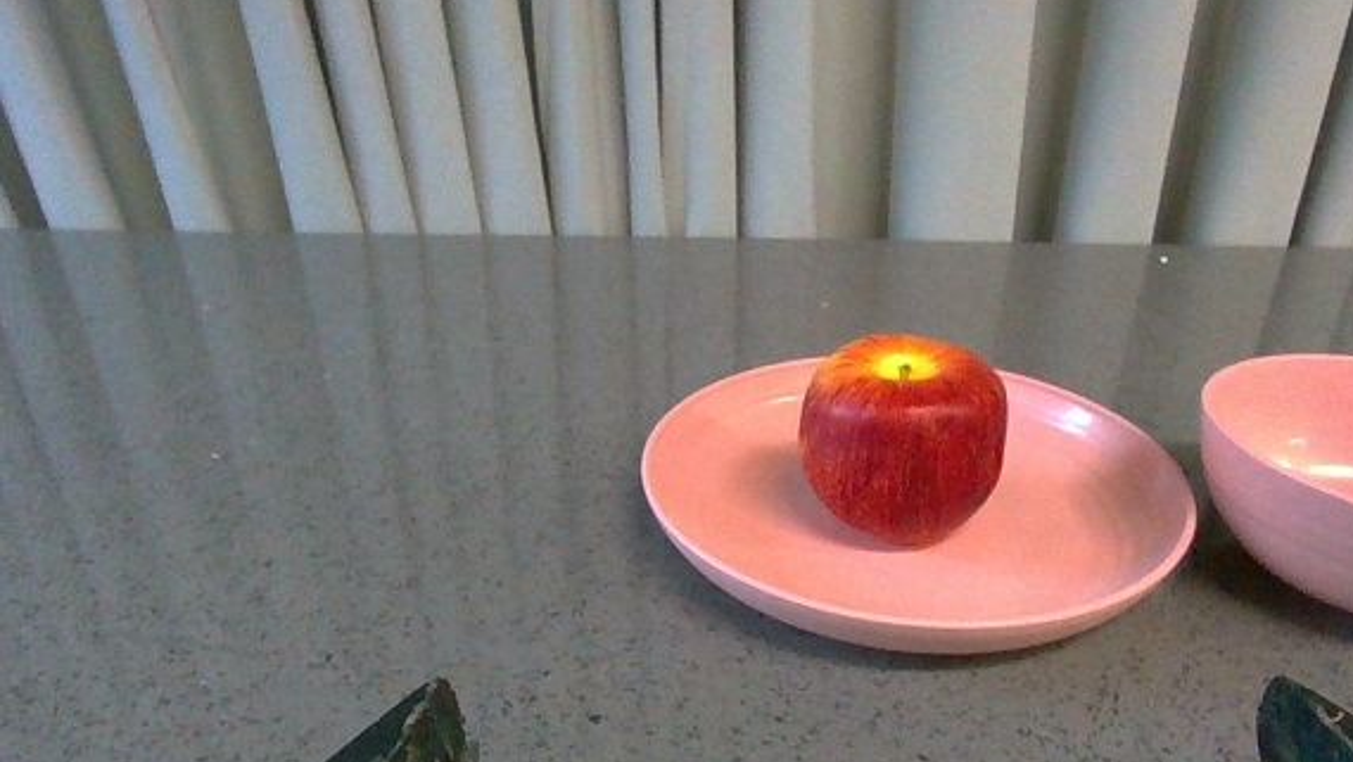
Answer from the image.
Query: How broad is the apple?
Result: 0.070m
Query: Let me know the depth of the plate.
Result: 0.349m
